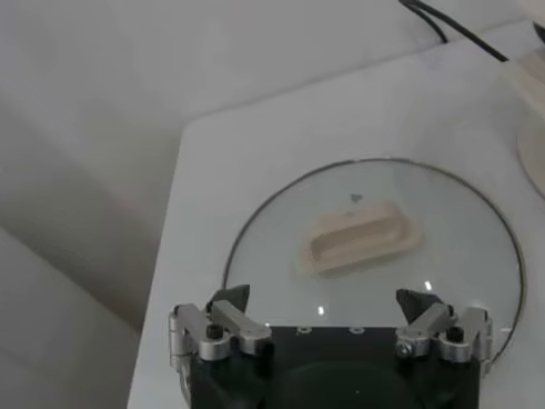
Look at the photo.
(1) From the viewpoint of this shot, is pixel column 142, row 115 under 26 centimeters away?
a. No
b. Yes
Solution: a
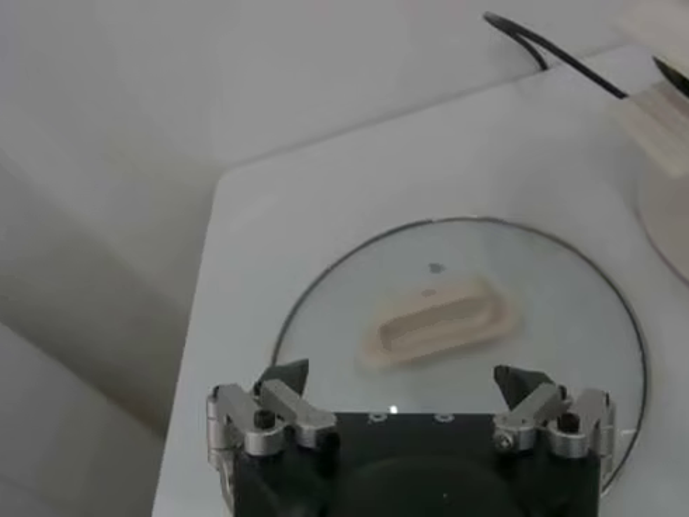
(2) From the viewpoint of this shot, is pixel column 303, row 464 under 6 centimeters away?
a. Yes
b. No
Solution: b
